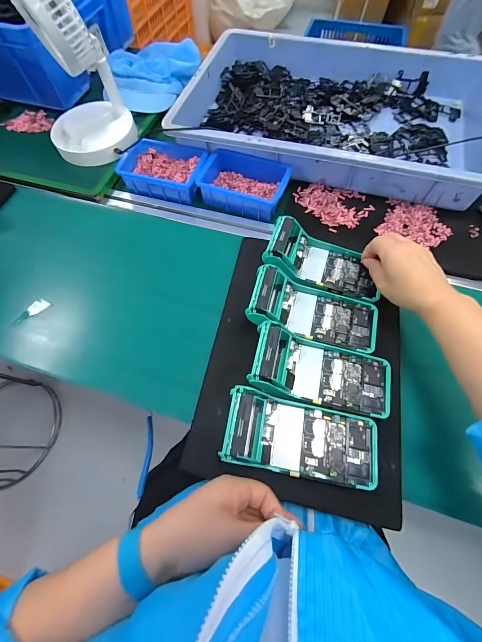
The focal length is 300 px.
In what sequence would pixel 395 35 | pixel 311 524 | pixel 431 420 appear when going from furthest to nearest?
pixel 395 35
pixel 431 420
pixel 311 524

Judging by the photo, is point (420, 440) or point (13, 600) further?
point (420, 440)

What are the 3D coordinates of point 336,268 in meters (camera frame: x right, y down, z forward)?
(0.143, -0.082, 0.448)

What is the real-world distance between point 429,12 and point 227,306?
2.066m

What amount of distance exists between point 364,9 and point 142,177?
6.243 feet

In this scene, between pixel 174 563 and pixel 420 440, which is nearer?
pixel 174 563

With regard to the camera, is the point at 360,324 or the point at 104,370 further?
the point at 104,370

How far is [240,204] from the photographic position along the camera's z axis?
0.496 metres

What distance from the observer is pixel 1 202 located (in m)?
0.537

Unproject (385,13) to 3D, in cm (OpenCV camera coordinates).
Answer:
(76.0, -162.8, 147.2)

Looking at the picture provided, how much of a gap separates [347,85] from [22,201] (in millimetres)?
727

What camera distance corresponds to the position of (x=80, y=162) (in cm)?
54.5

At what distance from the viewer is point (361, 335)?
1.337ft

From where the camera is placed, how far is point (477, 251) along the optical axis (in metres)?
0.471

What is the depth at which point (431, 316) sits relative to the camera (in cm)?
34.5

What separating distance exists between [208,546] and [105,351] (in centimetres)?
95.7

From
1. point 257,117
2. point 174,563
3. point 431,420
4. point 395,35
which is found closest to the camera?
point 174,563

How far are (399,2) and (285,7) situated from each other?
86.8cm

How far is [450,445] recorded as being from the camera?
0.380 meters

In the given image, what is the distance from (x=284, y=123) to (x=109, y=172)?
1.155 ft

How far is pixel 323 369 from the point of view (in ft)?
1.296

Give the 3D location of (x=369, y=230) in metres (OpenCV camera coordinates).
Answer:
(0.211, -0.151, 0.488)

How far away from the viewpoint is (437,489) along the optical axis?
36.1 centimetres
